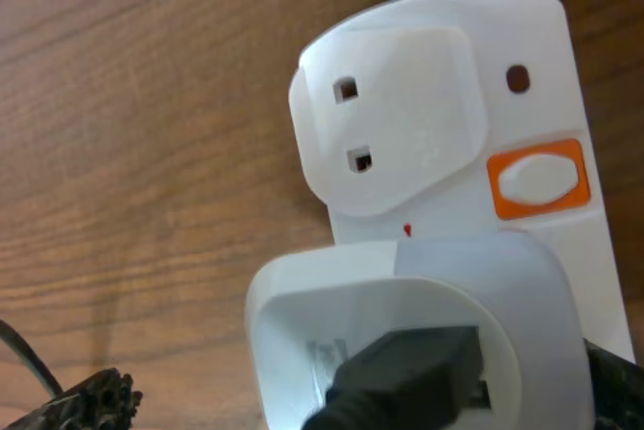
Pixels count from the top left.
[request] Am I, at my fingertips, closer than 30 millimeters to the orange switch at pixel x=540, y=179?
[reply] No
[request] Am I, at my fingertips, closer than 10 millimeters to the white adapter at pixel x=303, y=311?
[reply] No
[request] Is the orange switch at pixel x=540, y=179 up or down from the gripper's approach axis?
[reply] Up
